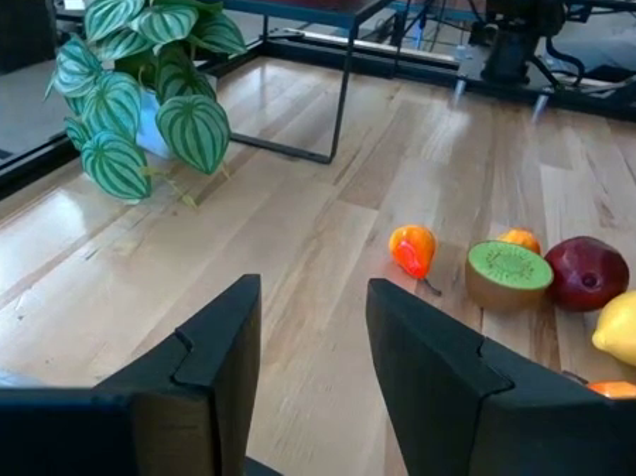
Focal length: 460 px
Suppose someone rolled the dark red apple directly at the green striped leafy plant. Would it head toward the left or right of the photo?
Left
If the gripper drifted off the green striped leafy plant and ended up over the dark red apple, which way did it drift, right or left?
Right
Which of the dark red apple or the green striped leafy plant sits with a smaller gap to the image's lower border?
The dark red apple
